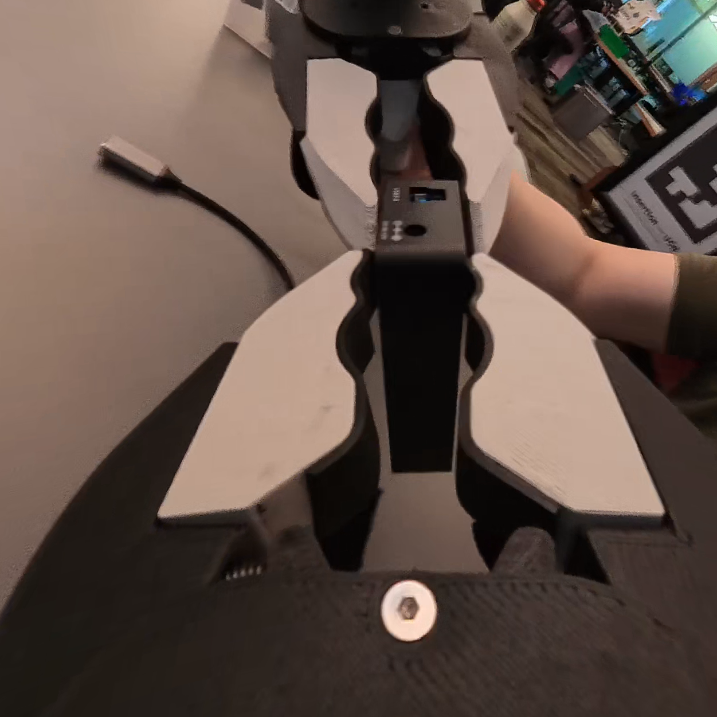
Query: From the camera, how far is the spot at (94, 694)? Reply in plain English.
Result: 2.1 inches or so.
Query: For this image, determine the depth of the spot at (11, 318). Reply in plain English.
Result: 8.5 inches or so.
Query: Between the spot at (4, 560) and the spot at (224, 282), what's closest to the camera? Reply in plain English.
Result: Pretty sure it's the spot at (4, 560).
Query: Distance from camera to the spot at (75, 418): does it exceed 3.5 inches?
Result: yes
Query: How far is the spot at (32, 430) from where the picture was taken? Reply in plain English.
Result: About 8.1 inches.
